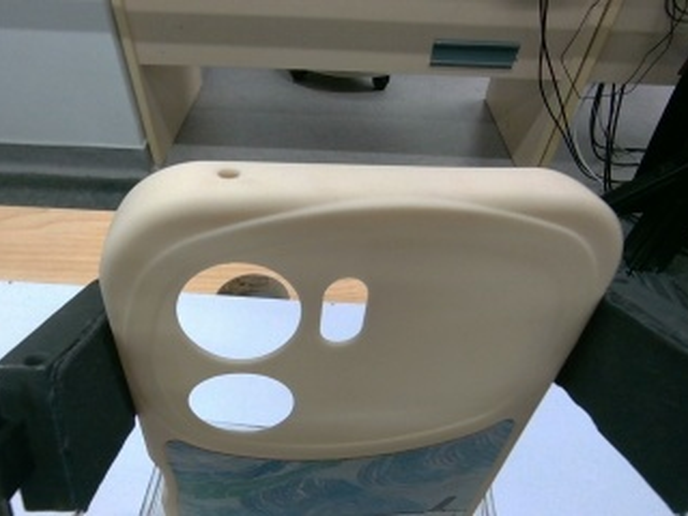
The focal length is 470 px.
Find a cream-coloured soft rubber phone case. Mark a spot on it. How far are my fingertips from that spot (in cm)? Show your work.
Where the fingertips would meet: at (347, 284), depth ≈ 11.2 cm
Cream-coloured soft rubber phone case: at (480, 248), depth ≈ 6.7 cm
Forward = object depth − fingertip depth = 6.7 − 11.2 = -4.5 cm
Right of the fingertips ≈ 1.5 cm
Down from the fingertips ≈ -0.8 cm
Distance = √(forward² + right² + down²) = √((-4.5)² + 1.5² + (-0.8)²) = 4.8 cm
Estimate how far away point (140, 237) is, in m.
0.062
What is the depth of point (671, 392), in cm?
6.5
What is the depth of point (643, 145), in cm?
148.0
